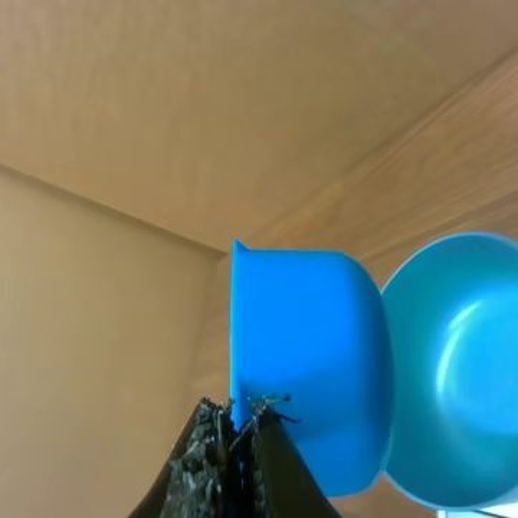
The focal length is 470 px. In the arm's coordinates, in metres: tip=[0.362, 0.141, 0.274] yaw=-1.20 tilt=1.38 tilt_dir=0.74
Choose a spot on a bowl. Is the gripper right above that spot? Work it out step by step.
Bowl: pixel (311, 354)
Spot straight below the gripper: (315, 442)
Error right in the picture ≈ 0.010 m
Error up in the picture ≈ 0.014 m
Picture right, in the arm's axes = (cos(yaw), sin(yaw)) = (cos(-1.20), sin(-1.20)) = (0.362, -0.932)
Picture up, in the arm's axes = (-sin(yaw), cos(yaw)) = (0.932, 0.362)
Move = error right × picture right + error up × picture up = 0.010 × (0.362, -0.932) + 0.014 × (0.932, 0.362) = (0.017, -0.004) m
Goal = tip + move = (0.362, 0.141) + (0.017, -0.004) = (0.379, 0.137) m
Distance to move = √(0.017² + (-0.004)²) = 0.017 m
Lined up (within 0.02 m)? 0.017 < 0.02, so yes
